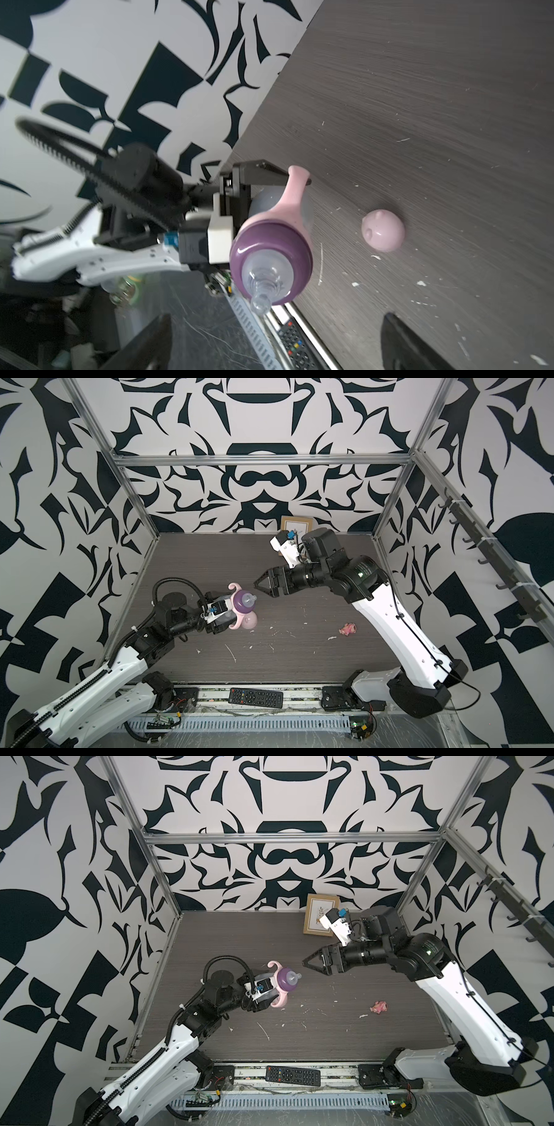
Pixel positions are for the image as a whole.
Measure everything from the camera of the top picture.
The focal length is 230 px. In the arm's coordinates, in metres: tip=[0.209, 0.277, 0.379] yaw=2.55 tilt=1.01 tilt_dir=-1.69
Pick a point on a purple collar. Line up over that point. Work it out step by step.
Purple collar: at (271, 244)
Spot straight below the gripper: (415, 303)
Gap right in the image ≈ -0.040 m
Gap up in the image ≈ 0.042 m
Image right, in the arm's axes = (cos(yaw), sin(yaw)) = (cos(2.55), sin(2.55)) = (-0.830, 0.558)
Image up, in the arm's axes = (-sin(yaw), cos(yaw)) = (-0.558, -0.830)
Move = gap right × image right + gap up × image up = -0.040 × (-0.830, 0.558) + 0.042 × (-0.558, -0.830) = (0.010, -0.057) m
Goal = tip + move = (0.209, 0.277) + (0.010, -0.057) = (0.219, 0.220) m
Length of the move = √(0.010² + (-0.057)²) = 0.058 m
Lined up before moving (within 0.02 m)? 0.058 ≥ 0.02, so no
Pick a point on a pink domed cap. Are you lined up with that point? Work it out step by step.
Pink domed cap: at (382, 235)
Spot straight below the gripper: (415, 303)
Gap right in the image ≈ -0.022 m
Gap up in the image ≈ 0.096 m
Image right, in the arm's axes = (cos(yaw), sin(yaw)) = (cos(2.55), sin(2.55)) = (-0.830, 0.558)
Image up, in the arm's axes = (-sin(yaw), cos(yaw)) = (-0.558, -0.830)
Move = gap right × image right + gap up × image up = -0.022 × (-0.830, 0.558) + 0.096 × (-0.558, -0.830) = (-0.035, -0.092) m
Goal = tip + move = (0.209, 0.277) + (-0.035, -0.092) = (0.174, 0.185) m
Length of the move = √((-0.035)² + (-0.092)²) = 0.098 m
Lined up (within 0.02 m)? 0.098 ≥ 0.02, so no
